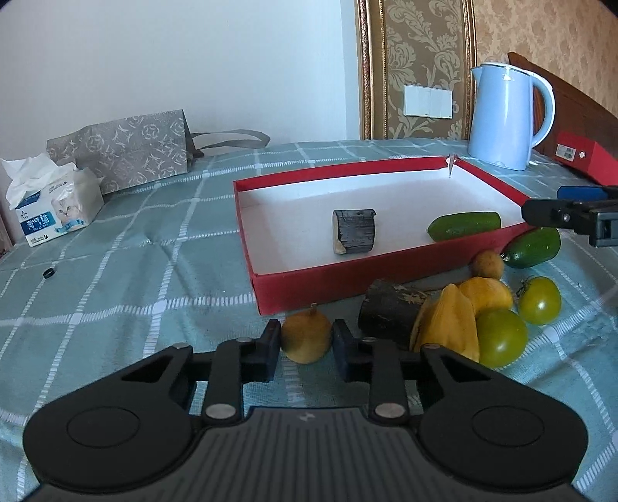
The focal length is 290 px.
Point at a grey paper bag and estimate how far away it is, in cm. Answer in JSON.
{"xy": [124, 151], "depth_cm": 41.1}
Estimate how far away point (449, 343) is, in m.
0.121
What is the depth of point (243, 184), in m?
0.321
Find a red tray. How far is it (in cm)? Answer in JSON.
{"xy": [348, 280], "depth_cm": 18.6}
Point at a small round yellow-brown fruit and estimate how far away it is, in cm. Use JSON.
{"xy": [306, 335], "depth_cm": 13.9}
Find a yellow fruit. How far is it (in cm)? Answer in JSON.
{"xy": [487, 294], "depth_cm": 15.8}
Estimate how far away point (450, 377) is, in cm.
6.9
